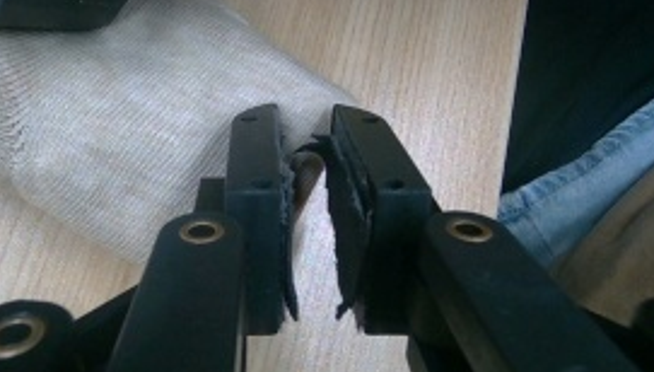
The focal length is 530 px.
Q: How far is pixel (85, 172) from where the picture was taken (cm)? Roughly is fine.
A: Somewhere near 9 centimeters.
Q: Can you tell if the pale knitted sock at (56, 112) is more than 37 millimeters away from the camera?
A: yes
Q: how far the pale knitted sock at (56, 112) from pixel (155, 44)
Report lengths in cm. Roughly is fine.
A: They're about 2 centimeters apart.
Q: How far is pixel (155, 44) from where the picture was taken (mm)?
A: Approximately 90 millimeters.
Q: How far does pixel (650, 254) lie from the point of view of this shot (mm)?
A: About 201 millimeters.
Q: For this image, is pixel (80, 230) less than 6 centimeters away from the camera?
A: no
